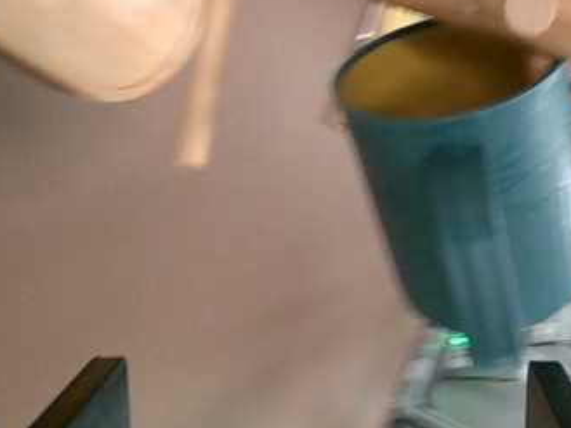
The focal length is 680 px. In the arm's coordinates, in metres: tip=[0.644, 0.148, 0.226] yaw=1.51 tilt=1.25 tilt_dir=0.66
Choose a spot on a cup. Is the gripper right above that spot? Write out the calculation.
Cup: pixel (481, 200)
Going straight down, the gripper lands: left of the picture
Offset right in the picture ≈ 0.070 m
Offset up in the picture ≈ -0.011 m
Picture right, in the arm's axes = (cos(yaw), sin(yaw)) = (cos(1.51), sin(1.51)) = (0.061, 0.998)
Picture up, in the arm's axes = (-sin(yaw), cos(yaw)) = (-0.998, 0.061)
Move = offset right × picture right + offset up × picture up = 0.070 × (0.061, 0.998) + (-0.011) × (-0.998, 0.061) = (0.015, 0.069) m
Target = tip + move = (0.644, 0.148) + (0.015, 0.069) = (0.659, 0.217) m
Distance to move = √(0.015² + 0.069²) = 0.071 m
Lined up (within 0.02 m)? 0.071 ≥ 0.02, so no
